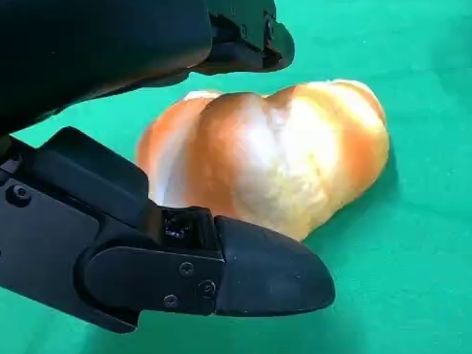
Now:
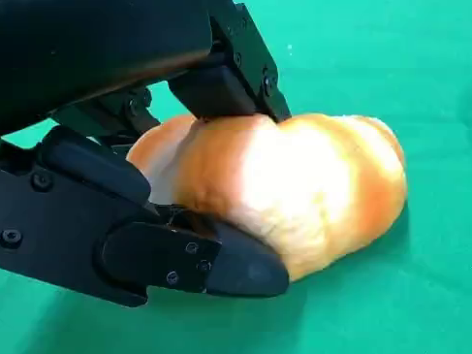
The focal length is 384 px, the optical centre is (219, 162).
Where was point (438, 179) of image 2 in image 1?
[415, 126]
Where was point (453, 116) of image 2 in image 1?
[423, 69]
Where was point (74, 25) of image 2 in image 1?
on the gripper
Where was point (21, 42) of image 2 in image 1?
on the gripper
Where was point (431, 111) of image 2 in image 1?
[403, 67]
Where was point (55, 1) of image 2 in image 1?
on the gripper
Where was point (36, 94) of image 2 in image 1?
on the gripper
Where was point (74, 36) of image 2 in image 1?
on the gripper
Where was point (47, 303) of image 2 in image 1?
hidden
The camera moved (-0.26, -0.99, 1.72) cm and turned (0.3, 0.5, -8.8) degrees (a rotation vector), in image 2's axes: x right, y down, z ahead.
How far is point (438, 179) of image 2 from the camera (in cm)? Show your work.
Match in image 1: (415, 126)
Lens distortion: small
Without the rotation = (415, 126) rotated by (-0.3, -0.5, 8.8) degrees = (414, 158)
Shift in x = 414 − 438 = -24 px
Pixels from centre = 414 − 219 = 195 px
Depth = (focal length × move right − pixels from centre × move ahead) / shift = (384 × (-0.26) − 195 × 1.72) / (-24) = (-99.84 − 335.4) / (-24) = -435.24 / (-24) = 18.1 cm
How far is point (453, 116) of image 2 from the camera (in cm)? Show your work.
Match in image 1: (423, 69)
Lens distortion: small
Without the rotation = (423, 69) rotated by (-0.3, -0.5, 8.8) degrees = (430, 103)
Shift in x = 430 − 453 = -23 px
Pixels from centre = 430 − 219 = 211 px
Depth = (focal length × move right − pixels from centre × move ahead) / shift = (384 × (-0.26) − 211 × 1.72) / (-23) = (-99.84 − 362.92) / (-23) = -462.76 / (-23) = 20.1 cm
